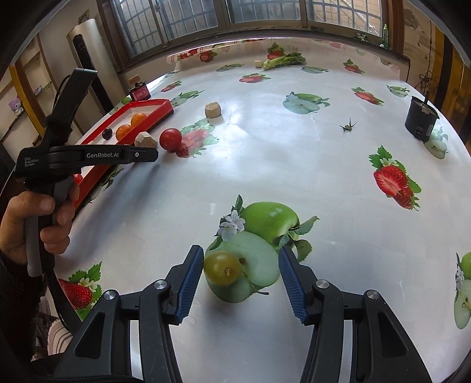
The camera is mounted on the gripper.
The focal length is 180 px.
Prompt: need width of the green grape
Measure in cm. Digits only.
Response: 2.5

Prompt: Out of the green grape and the leafy vegetable, which is closer in?
Response: green grape

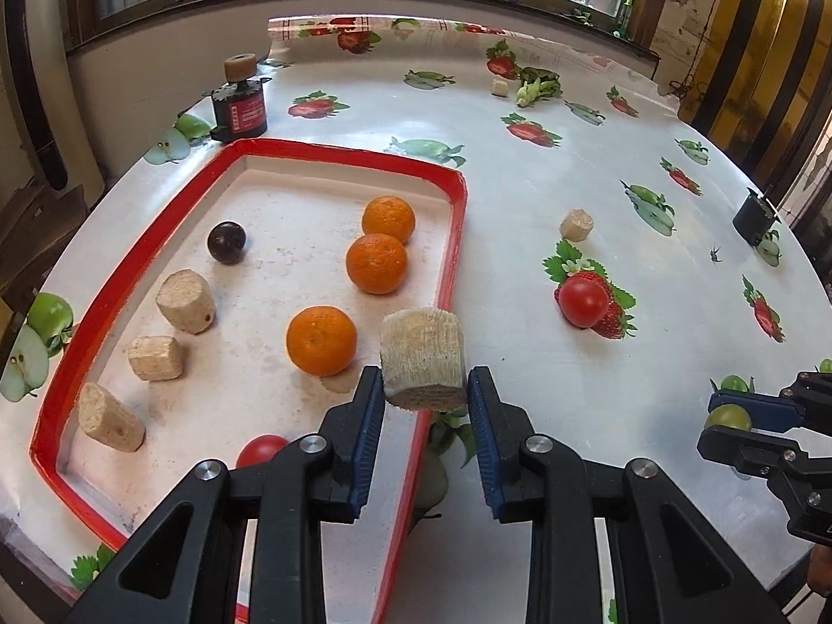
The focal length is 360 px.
Prompt: need width of one of the oranges
Measure in cm. Digits only.
Response: 3.5

Prompt: Out of the oranges and the tomato, which is closer in?
Response: oranges

